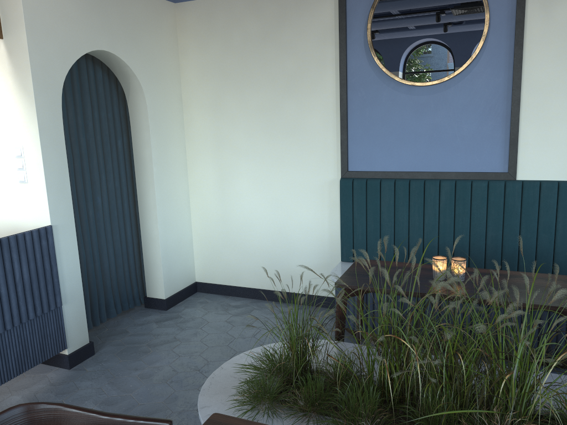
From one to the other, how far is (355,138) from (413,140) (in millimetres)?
452

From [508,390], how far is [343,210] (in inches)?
92.0

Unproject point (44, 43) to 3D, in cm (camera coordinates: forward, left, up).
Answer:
(311, 152, 107)

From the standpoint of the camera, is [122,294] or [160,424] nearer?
[160,424]

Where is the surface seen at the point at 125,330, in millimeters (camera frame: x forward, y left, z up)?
(4002, 1288, -959)

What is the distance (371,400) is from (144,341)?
2424 millimetres

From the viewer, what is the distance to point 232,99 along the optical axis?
4.30 meters

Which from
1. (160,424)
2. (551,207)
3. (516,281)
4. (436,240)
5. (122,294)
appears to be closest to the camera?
(160,424)

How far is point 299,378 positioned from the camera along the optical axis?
2.00 meters

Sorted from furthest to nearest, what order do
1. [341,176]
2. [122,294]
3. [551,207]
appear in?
[122,294]
[341,176]
[551,207]

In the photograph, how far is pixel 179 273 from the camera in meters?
4.56

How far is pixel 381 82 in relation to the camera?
149 inches

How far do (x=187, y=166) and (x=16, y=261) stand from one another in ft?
6.35

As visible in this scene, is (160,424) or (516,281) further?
(516,281)

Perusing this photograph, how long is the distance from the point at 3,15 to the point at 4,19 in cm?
3

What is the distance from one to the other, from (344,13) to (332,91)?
1.92ft

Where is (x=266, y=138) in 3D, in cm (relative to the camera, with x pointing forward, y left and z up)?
(424, 15, 64)

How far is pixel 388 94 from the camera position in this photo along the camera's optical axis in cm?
377

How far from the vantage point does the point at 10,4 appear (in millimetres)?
2992

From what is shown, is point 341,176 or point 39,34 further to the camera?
point 341,176

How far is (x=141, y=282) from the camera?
177 inches

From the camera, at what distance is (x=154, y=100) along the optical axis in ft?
13.5

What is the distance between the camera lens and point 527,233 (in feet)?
11.5
